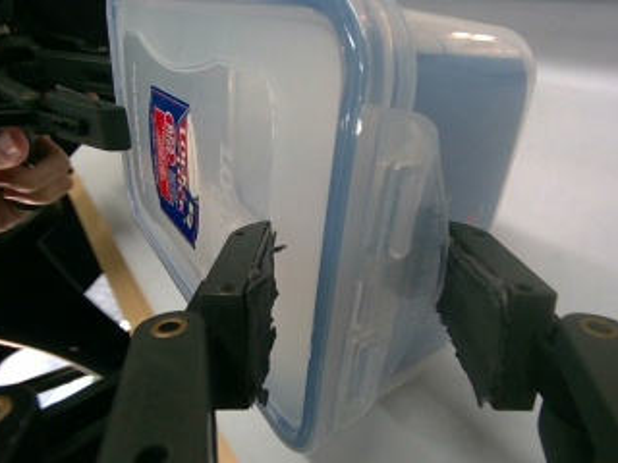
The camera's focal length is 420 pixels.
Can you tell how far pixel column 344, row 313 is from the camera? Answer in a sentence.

Pixel column 344, row 313 has a depth from the camera of 92 millimetres.

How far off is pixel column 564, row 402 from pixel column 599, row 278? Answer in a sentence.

The vector from pixel column 599, row 278 to pixel column 564, row 402 has a length of 95 millimetres.

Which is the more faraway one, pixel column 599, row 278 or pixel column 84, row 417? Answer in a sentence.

Of pixel column 599, row 278 and pixel column 84, row 417, the more distant from the viewpoint is pixel column 599, row 278.

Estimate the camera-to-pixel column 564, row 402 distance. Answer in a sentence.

Pixel column 564, row 402 sits 65 millimetres from the camera.

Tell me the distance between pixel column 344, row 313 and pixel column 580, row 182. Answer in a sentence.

Measured point to point, pixel column 344, row 313 and pixel column 580, row 182 are 123 millimetres apart.

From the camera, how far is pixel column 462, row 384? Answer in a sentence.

The range from the camera to pixel column 462, row 384 is 148 millimetres.

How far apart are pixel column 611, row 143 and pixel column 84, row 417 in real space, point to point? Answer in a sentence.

Pixel column 611, row 143 and pixel column 84, row 417 are 189 millimetres apart.

